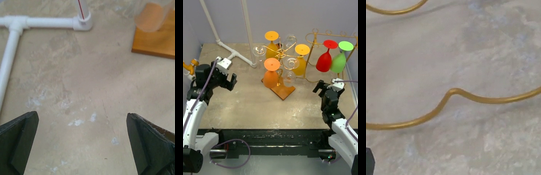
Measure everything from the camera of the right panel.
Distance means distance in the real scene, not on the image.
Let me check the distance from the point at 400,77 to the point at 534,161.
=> 0.159 meters
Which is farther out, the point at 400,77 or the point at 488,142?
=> The point at 400,77
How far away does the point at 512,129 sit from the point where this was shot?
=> 0.293 meters
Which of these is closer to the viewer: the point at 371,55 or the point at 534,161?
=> The point at 534,161
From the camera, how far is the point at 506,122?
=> 0.298 meters
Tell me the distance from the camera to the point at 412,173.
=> 0.287 meters
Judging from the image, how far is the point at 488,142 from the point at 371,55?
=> 0.167 meters
